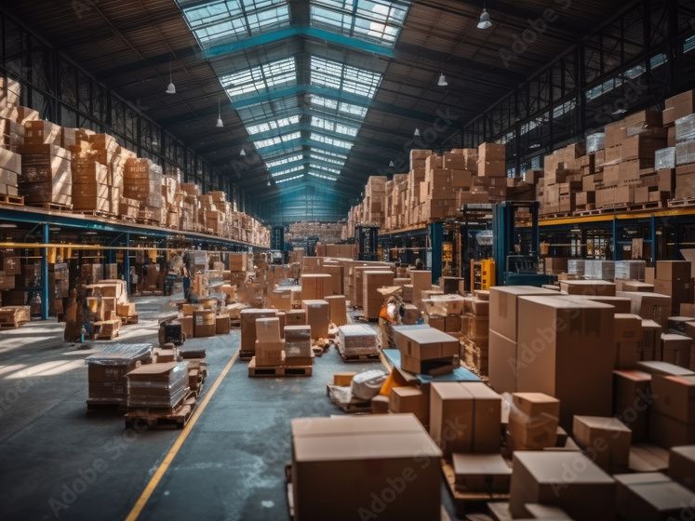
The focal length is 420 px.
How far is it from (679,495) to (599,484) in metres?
0.38

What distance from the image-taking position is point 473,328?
585 centimetres

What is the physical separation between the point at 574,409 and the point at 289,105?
22.4m

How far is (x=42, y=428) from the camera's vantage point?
4436 mm

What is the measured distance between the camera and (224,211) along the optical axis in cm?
2402

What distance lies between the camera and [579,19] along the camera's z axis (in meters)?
12.2

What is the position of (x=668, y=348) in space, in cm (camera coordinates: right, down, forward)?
(338, 93, 450)

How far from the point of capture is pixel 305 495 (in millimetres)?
2161

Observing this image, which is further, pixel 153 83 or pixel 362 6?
pixel 153 83

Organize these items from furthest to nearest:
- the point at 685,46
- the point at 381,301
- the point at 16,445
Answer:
the point at 685,46
the point at 381,301
the point at 16,445

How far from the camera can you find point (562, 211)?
11.0 m

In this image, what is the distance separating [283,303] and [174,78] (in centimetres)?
1187

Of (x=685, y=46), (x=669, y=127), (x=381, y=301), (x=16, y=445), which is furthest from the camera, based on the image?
(x=685, y=46)

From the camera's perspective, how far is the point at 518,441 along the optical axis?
10.5ft

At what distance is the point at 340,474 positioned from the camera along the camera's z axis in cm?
218

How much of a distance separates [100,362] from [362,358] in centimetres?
392

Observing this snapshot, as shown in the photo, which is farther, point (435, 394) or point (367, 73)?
point (367, 73)

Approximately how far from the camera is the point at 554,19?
1215cm

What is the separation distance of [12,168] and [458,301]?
8.61 meters

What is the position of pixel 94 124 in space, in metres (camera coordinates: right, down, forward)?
(-9.99, -5.37, 16.30)

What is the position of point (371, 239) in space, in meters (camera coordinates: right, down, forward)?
(1.15, -1.00, 20.23)

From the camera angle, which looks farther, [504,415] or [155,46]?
[155,46]

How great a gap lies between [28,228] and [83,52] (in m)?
6.14
